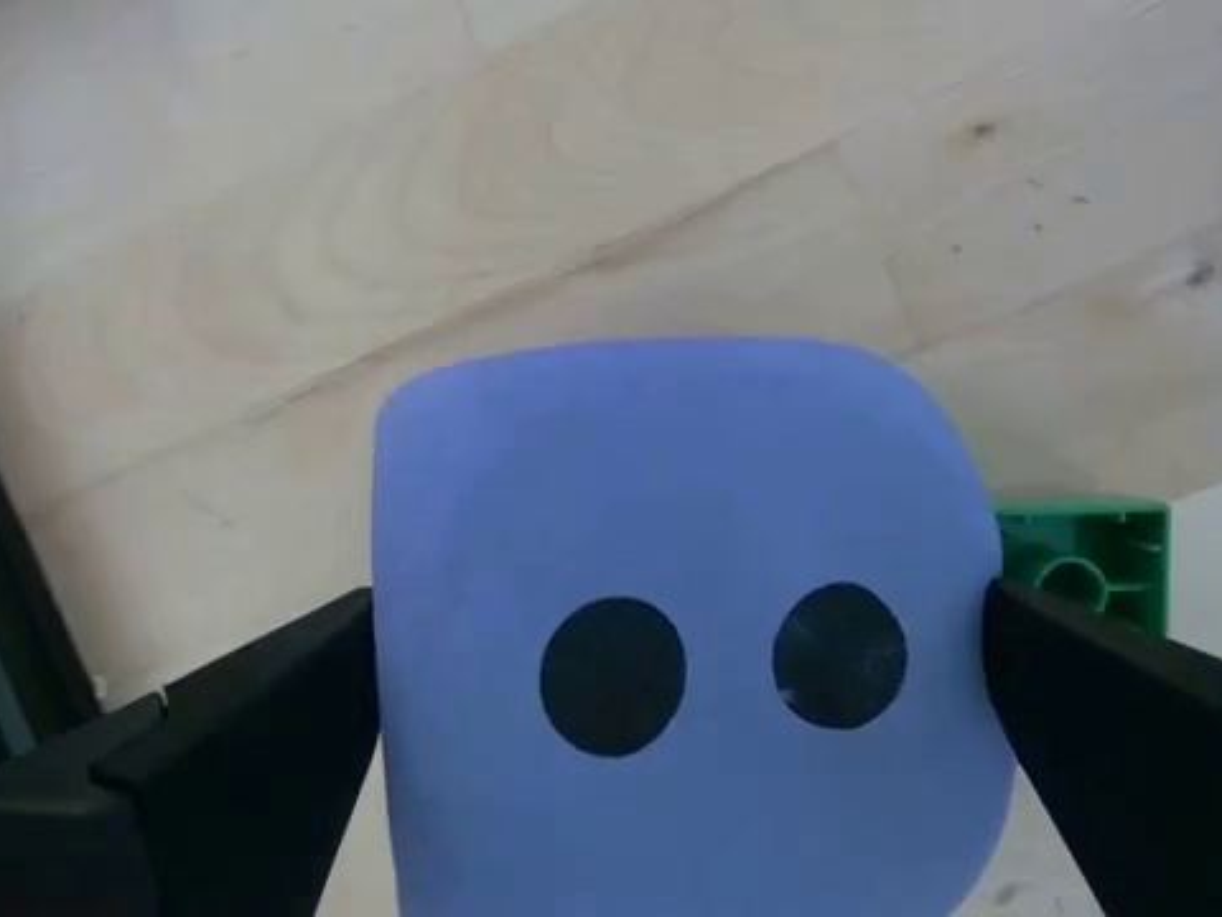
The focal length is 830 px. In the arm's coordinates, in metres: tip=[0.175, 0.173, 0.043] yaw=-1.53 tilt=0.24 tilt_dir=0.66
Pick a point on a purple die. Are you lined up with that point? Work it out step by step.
Purple die: pixel (686, 625)
Going straight down, the gripper lands at: (678, 610)
Gap right in the picture: about 0.001 m
Gap up in the picture: about 0.002 m
Picture right, in the arm's axes = (cos(yaw), sin(yaw)) = (cos(-1.53), sin(-1.53)) = (0.041, -0.999)
Picture up, in the arm's axes = (-sin(yaw), cos(yaw)) = (0.999, 0.041)
Move = gap right * picture right + gap up * picture up = 0.001 * (0.041, -0.999) + 0.002 * (0.999, 0.041) = (0.002, -0.001) m
New position = tip + move = (0.175, 0.173) + (0.002, -0.001) = (0.177, 0.172) m
Distance to move = sqrt(0.002^2 + (-0.001)^2) = 0.002 m
Lined up (within 0.02 m)? 0.002 < 0.02, so yes
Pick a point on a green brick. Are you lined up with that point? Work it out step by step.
Green brick: pixel (1085, 566)
Going straight down, the gripper lands at: (678, 610)
Gap right in the picture: about 0.061 m
Gap up in the picture: about 0.002 m
Picture right, in the arm's axes = (cos(yaw), sin(yaw)) = (cos(-1.53), sin(-1.53)) = (0.041, -0.999)
Picture up, in the arm's axes = (-sin(yaw), cos(yaw)) = (0.999, 0.041)
Move = gap right * picture right + gap up * picture up = 0.061 * (0.041, -0.999) + 0.002 * (0.999, 0.041) = (0.004, -0.061) m
New position = tip + move = (0.175, 0.173) + (0.004, -0.061) = (0.179, 0.112) m
Distance to move = sqrt(0.004^2 + (-0.061)^2) = 0.061 m
Lined up (within 0.02 m)? 0.061 >= 0.02, so no
